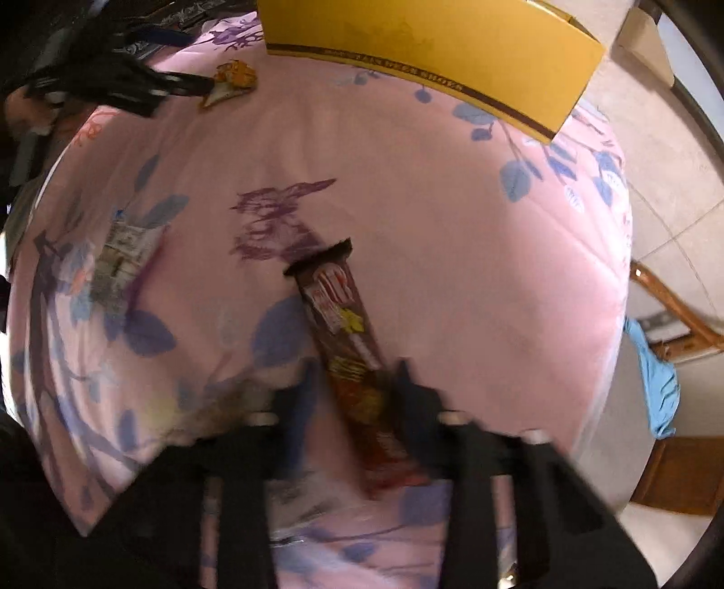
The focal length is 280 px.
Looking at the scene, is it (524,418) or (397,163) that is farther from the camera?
(397,163)

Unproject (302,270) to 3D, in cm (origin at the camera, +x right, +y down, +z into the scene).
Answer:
(-2.5, -1.2, 12.4)

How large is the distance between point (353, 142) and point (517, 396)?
184 millimetres

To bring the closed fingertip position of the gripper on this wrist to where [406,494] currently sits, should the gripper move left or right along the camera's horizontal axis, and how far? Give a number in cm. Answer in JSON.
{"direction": "right", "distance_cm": 2.1}

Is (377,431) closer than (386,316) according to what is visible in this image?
Yes

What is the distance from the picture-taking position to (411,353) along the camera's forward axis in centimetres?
13.0

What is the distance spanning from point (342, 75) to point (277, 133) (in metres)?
0.100

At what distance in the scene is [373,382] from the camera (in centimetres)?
11.1

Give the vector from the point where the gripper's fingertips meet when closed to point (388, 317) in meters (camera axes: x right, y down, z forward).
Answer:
(0.013, -0.026, 0.005)

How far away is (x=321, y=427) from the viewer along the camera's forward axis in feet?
0.388

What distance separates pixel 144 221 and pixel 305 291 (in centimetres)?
14.4

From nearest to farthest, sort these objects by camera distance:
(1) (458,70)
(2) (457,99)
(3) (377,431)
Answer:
(3) (377,431) → (1) (458,70) → (2) (457,99)

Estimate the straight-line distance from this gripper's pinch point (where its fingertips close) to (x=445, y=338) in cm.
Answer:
4.4

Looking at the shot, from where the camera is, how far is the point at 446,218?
15.2 centimetres

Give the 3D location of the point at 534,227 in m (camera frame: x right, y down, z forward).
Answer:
(0.115, -0.046, 0.152)

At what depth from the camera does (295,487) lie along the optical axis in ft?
0.358

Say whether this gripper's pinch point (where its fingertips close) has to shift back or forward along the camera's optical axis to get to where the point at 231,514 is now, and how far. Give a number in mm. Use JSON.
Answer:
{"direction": "back", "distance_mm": 84}

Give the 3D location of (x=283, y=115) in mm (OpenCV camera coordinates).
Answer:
(-59, -141, 178)

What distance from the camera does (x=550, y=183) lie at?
0.541 feet

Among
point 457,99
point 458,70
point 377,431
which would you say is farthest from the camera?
point 457,99

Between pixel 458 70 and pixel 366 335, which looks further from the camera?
pixel 458 70

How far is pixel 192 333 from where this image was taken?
0.130 m

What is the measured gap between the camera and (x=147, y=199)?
156 mm

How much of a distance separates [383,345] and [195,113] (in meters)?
0.261

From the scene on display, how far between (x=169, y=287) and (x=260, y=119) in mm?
144

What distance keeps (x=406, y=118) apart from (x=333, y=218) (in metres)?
0.108

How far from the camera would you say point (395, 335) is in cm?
13.2
